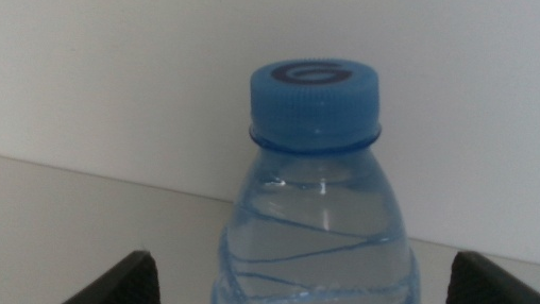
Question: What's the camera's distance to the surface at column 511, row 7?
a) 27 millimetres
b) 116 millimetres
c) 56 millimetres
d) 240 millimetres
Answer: d

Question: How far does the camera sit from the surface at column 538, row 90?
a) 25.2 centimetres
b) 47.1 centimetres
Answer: a

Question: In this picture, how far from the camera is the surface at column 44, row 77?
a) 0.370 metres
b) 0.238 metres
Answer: a

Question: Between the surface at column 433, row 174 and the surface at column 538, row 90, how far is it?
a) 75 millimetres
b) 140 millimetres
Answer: a

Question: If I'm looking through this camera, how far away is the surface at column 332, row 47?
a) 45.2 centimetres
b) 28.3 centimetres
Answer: b

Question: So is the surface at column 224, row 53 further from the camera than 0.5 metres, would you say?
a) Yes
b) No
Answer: b

